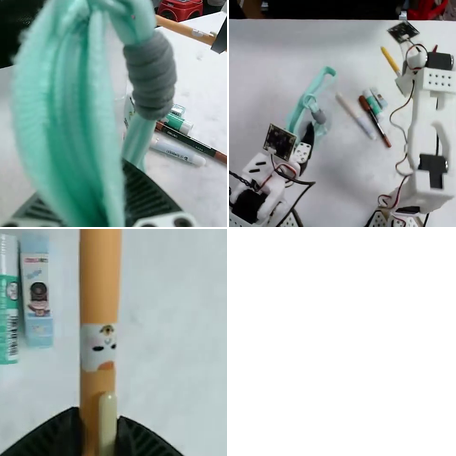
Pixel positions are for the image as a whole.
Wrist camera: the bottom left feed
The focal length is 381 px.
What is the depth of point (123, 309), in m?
0.23
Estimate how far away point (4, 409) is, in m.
0.24
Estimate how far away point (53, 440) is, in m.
0.11
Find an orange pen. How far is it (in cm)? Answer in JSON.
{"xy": [99, 288], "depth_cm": 11.0}
